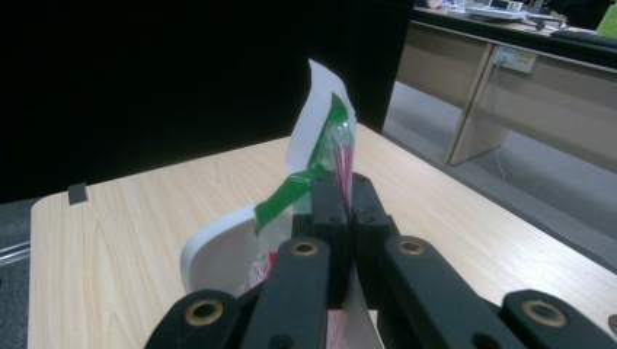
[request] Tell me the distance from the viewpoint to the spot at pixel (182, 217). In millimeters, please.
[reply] 435mm
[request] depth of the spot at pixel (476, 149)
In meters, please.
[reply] 1.932m
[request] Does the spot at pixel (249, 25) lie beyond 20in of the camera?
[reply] Yes
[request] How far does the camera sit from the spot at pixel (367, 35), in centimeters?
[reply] 121.3cm
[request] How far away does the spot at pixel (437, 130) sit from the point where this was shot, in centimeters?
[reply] 225.0cm
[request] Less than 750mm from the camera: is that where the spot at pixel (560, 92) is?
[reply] No
